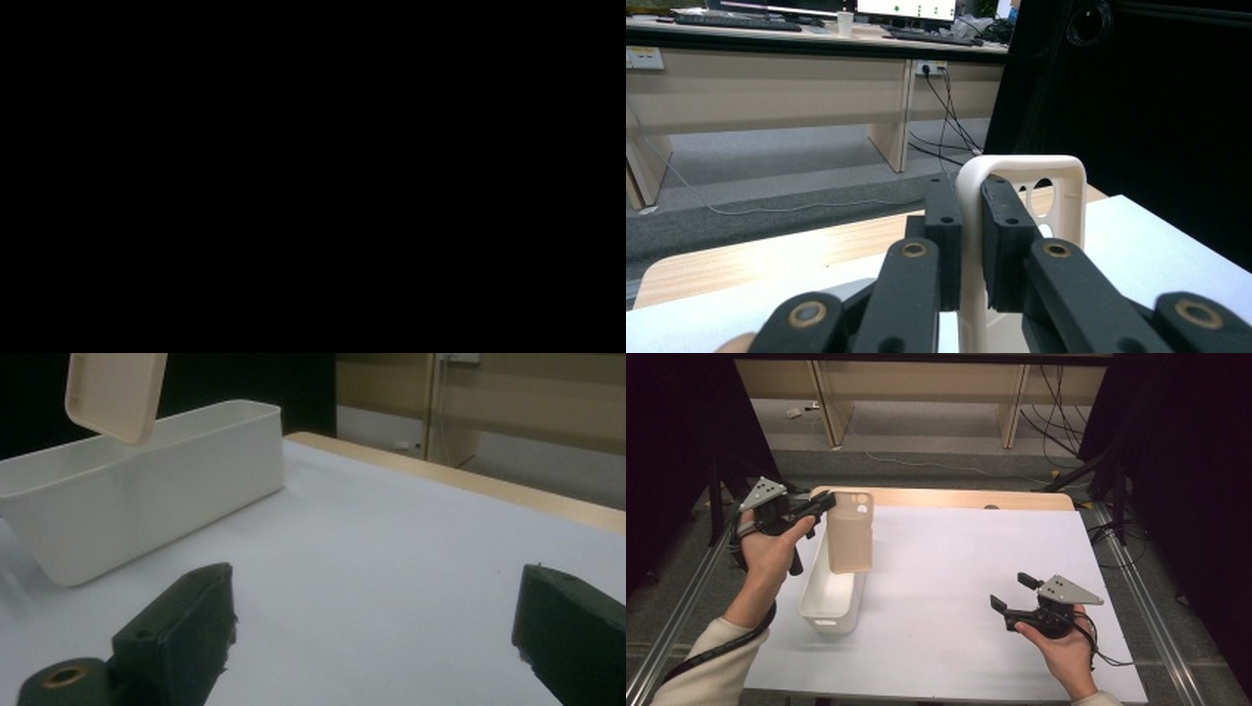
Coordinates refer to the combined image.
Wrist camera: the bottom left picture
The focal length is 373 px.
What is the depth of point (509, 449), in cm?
222.0
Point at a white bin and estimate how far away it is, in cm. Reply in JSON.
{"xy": [132, 499], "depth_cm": 32.2}
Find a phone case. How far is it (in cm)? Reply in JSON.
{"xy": [113, 393], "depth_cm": 28.8}
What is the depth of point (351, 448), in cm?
63.5
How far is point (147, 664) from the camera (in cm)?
6.1
